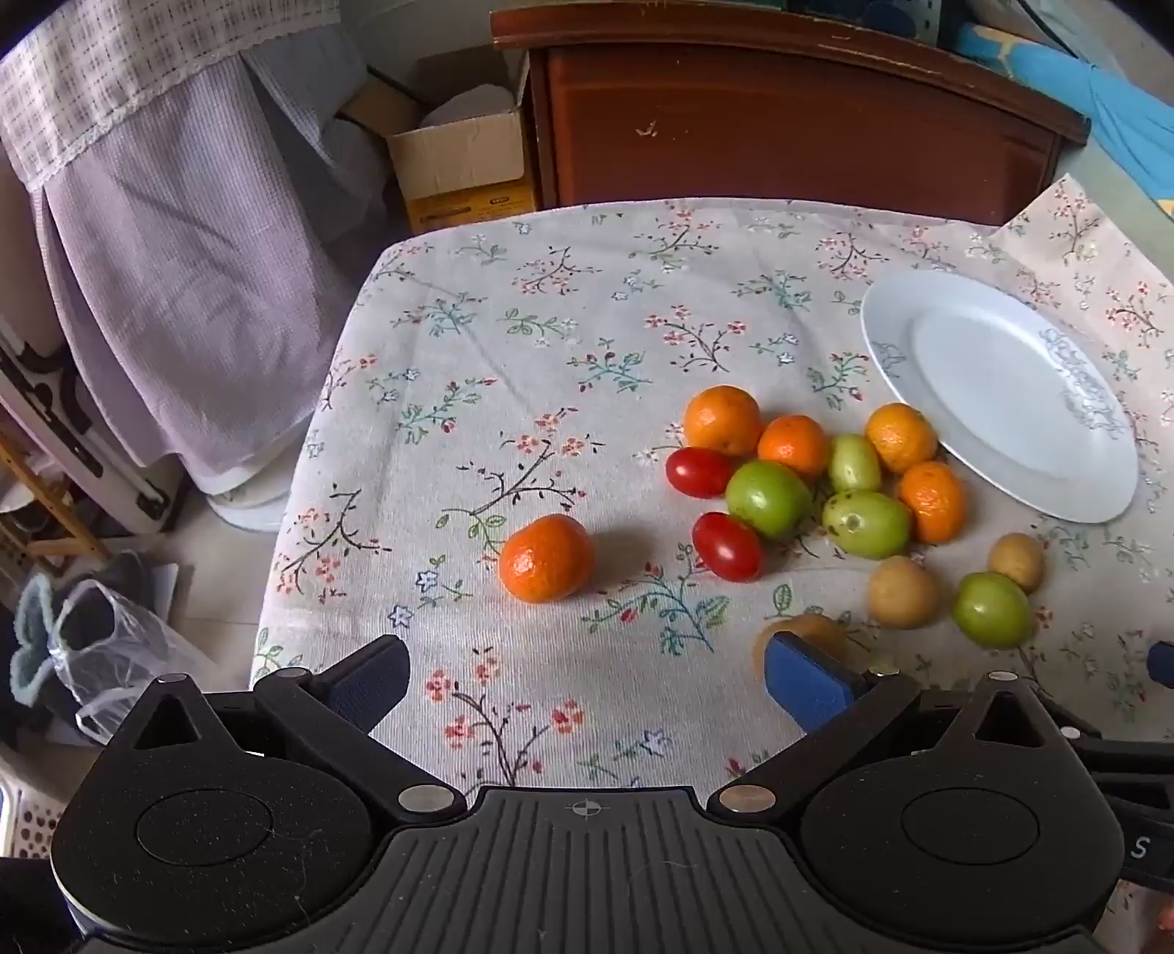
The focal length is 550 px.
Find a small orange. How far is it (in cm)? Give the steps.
Pixel: (548, 561)
Opposite edges: (503, 586), (589, 536)
Span in the image = √((589 - 503)² + (586 - 536)²) = 99 px
Real span ≈ 3.4 cm
Distance = focal length · real span / span in the image = 550 · 3.4 / 99 = 18.9 cm
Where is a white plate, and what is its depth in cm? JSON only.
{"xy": [1017, 402], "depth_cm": 24.2}
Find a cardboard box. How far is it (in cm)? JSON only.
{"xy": [467, 170], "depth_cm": 43.0}
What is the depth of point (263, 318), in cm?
42.8
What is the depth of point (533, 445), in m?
0.241
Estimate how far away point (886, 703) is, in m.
0.080
